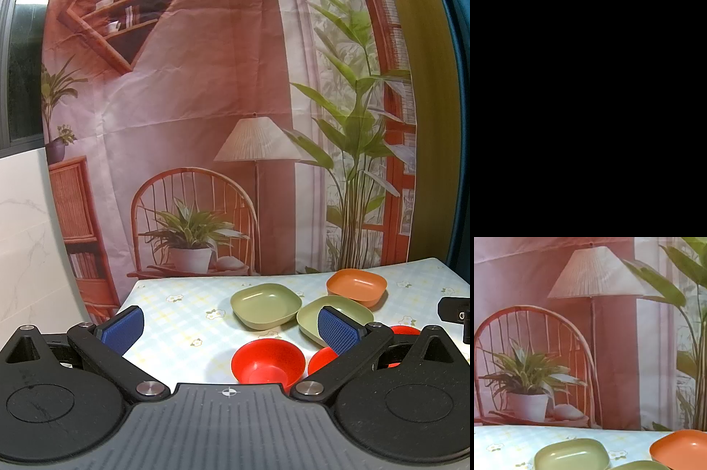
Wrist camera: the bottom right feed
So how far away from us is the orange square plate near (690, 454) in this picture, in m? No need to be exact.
It's about 0.58 metres away.

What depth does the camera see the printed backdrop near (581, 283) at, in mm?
About 762 millimetres from the camera.

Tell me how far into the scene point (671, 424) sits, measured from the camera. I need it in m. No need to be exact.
0.78 metres from the camera.

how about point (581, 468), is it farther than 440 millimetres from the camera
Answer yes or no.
yes

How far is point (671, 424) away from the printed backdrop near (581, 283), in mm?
Around 440 millimetres, point to point.

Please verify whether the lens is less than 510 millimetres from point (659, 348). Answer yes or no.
no

